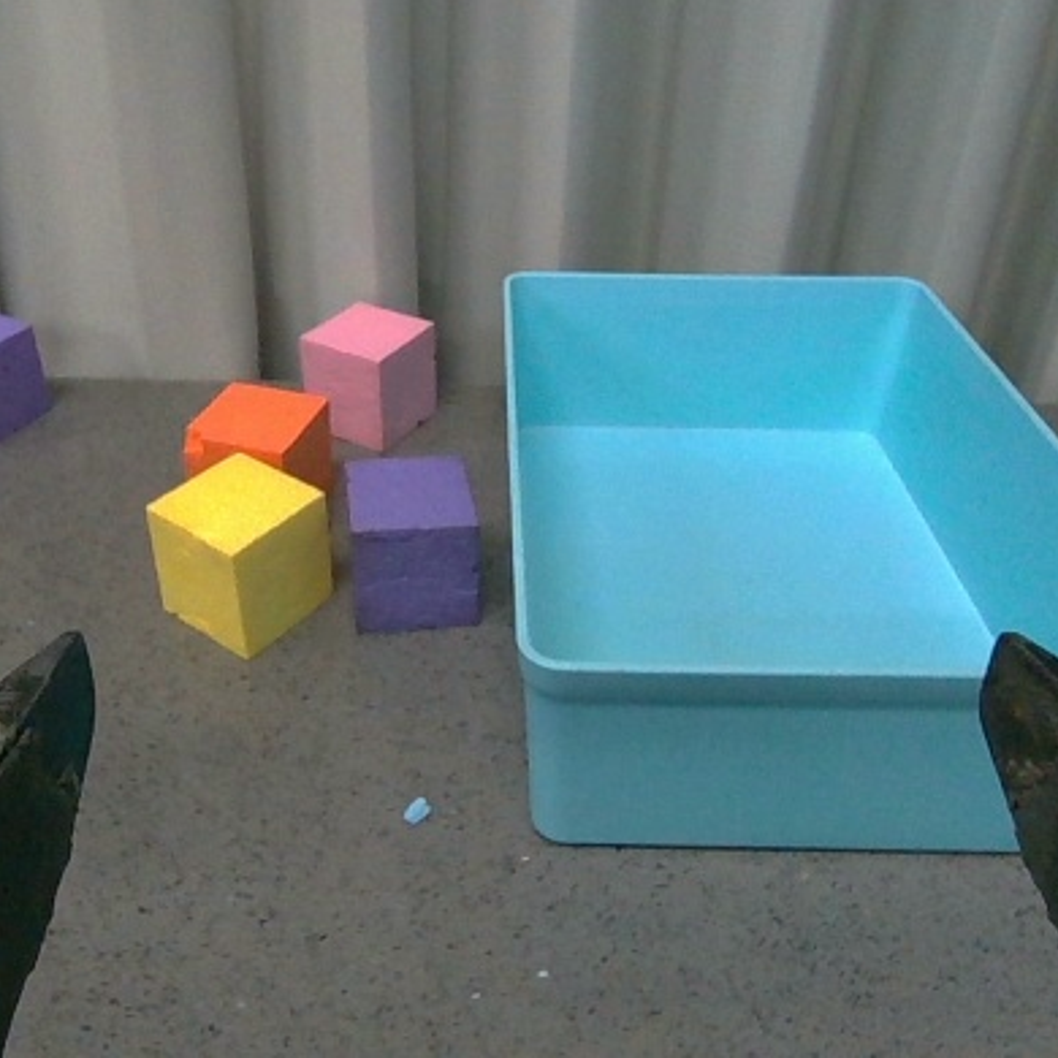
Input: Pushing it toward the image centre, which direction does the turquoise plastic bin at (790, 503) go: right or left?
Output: Left.
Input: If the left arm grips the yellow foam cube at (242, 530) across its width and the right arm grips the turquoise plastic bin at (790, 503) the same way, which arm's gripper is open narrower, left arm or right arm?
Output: Left arm.
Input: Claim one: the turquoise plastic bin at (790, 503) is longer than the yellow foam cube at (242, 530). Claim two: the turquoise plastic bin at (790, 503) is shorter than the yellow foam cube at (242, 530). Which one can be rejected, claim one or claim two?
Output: Claim two.
